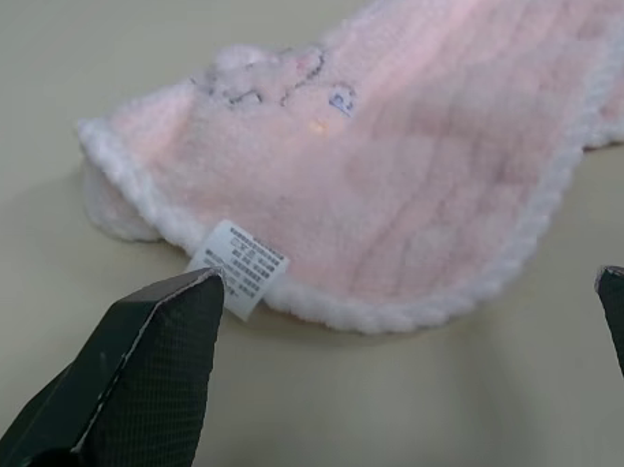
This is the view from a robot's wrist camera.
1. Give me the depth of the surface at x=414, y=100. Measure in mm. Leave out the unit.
207
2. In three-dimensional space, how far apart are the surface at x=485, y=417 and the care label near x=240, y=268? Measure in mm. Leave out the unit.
77
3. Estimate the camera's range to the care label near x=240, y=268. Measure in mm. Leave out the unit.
156
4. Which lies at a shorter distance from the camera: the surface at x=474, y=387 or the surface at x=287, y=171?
surface at x=474, y=387
